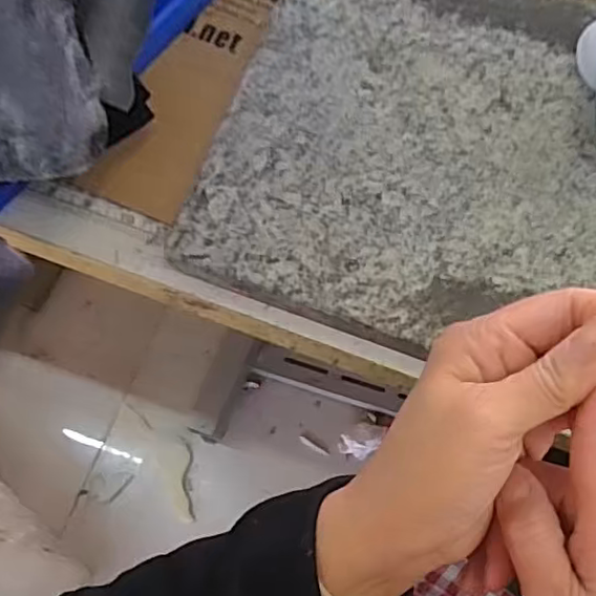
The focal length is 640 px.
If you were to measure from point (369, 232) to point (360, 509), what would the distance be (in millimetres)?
243

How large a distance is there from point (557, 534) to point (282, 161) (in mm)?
323

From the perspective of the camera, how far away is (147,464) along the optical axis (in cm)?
119.3

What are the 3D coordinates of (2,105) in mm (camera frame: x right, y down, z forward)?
(-153, -95, 438)

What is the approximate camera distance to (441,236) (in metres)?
0.440

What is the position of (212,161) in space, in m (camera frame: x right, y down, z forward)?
(-0.048, -0.081, 0.482)

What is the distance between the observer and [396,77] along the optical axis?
0.492 m

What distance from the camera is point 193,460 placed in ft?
3.898

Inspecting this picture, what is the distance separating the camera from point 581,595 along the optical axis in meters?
0.211

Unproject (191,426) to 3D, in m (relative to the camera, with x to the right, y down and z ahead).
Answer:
(-0.180, 0.240, 1.199)

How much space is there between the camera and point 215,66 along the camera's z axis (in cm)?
54.5

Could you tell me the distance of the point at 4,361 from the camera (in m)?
1.332

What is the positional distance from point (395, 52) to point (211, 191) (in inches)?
6.37

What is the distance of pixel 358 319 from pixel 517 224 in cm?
12.7

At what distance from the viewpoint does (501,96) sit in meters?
0.477

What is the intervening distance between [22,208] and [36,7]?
0.415 ft

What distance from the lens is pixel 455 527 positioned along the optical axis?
0.741 ft

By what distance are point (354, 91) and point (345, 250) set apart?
11.6cm
